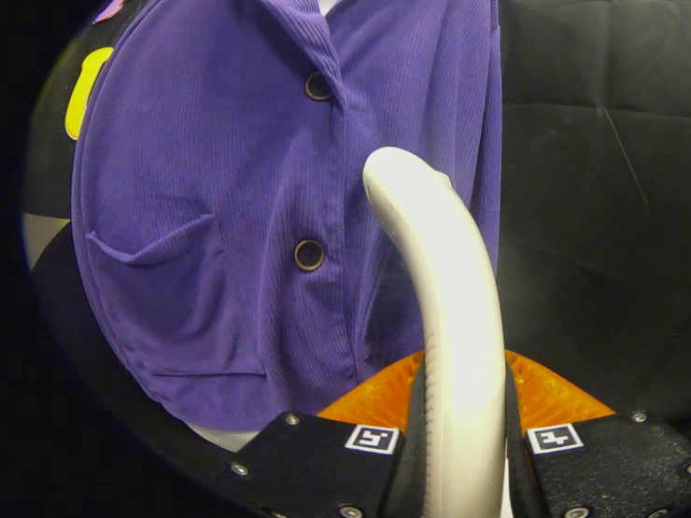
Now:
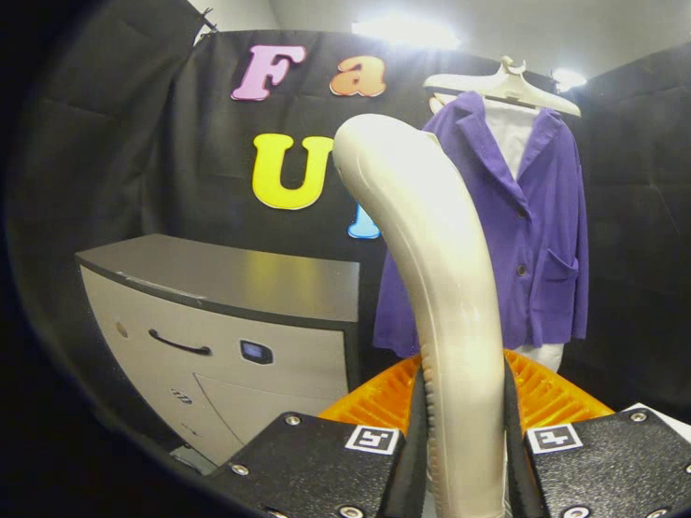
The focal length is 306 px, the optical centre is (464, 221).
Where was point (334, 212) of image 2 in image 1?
hidden
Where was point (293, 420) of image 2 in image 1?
on the gripper
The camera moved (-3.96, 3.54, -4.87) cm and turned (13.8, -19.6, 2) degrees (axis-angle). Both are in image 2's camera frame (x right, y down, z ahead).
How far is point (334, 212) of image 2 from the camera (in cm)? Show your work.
Same point in image 1: hidden, so can't triangulate
Depth by eye ≈ 75.3 cm
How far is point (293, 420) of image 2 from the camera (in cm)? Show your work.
Same point in image 1: it moves with the camera, so can't triangulate
Depth by eye ≈ 6.0 cm
